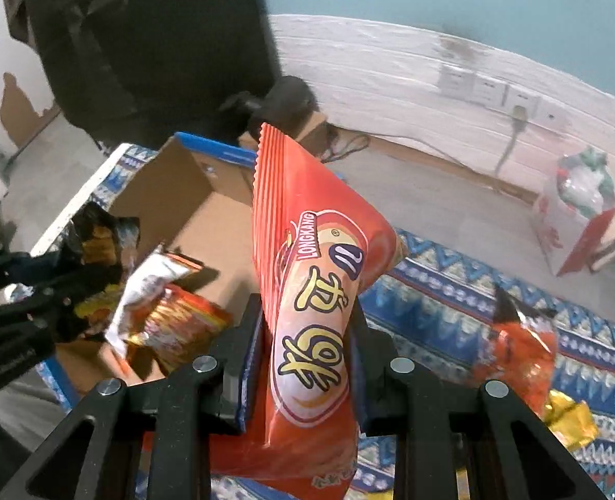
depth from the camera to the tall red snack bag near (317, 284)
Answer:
10.1 cm
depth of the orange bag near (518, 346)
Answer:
22.7 cm
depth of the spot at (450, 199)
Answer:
82.6 cm
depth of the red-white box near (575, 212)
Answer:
47.7 cm
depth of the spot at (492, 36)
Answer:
49.1 cm
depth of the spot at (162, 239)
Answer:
38.8 cm
